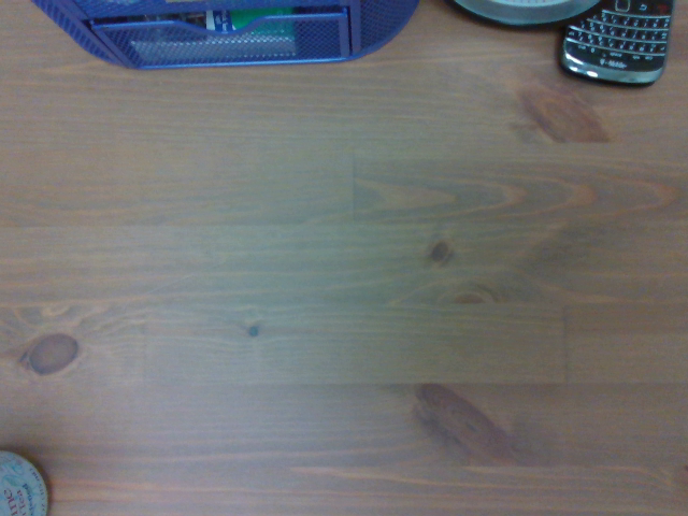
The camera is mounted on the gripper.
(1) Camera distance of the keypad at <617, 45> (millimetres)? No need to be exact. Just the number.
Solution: 364
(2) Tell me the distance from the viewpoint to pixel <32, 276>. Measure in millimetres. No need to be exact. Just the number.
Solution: 374
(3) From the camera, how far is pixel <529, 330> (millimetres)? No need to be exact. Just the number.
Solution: 370
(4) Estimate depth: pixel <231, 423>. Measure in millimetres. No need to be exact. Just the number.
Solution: 369
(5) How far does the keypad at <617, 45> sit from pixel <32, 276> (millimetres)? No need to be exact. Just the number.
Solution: 352
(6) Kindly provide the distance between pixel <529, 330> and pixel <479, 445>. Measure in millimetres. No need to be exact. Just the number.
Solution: 70
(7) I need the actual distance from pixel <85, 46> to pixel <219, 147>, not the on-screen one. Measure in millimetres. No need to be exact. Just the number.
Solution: 89
